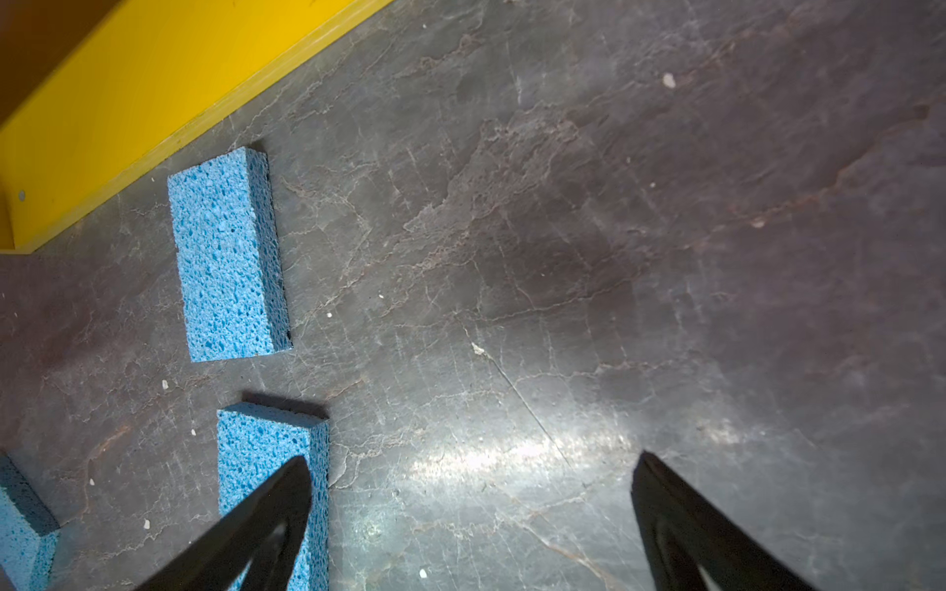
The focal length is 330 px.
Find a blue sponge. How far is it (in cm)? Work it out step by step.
Pixel: (221, 200)
Edge pixels: (215, 158), (241, 357)
Size in pixels = √((241 - 215)² + (357 - 158)²) = 201 px
Real size ≈ 11.8 cm
Distance from the camera = focal length · real size / size in pixels = 330 · 11.8 / 201 = 19.4 cm
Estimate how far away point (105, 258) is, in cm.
27.7
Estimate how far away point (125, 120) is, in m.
0.241
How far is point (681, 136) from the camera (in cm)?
13.8
